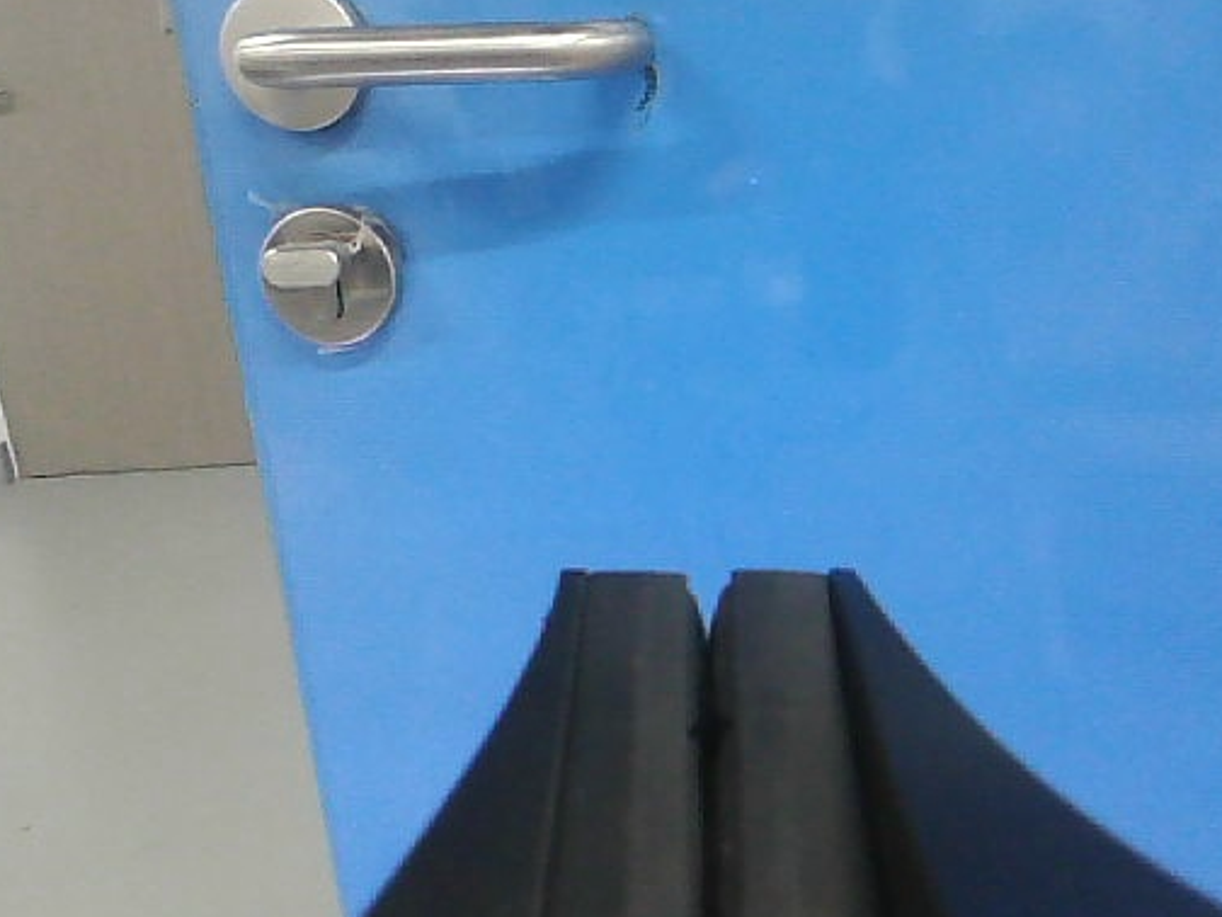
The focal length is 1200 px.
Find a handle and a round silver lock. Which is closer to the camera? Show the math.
Handle: at (299, 52), depth ≈ 37.5 cm
Round silver lock: at (330, 258), depth ≈ 43.2 cm
Depths: 37.5 < 43.2
Answer: handle
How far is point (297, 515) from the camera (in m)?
0.48
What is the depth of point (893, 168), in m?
0.43
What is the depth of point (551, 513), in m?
0.47
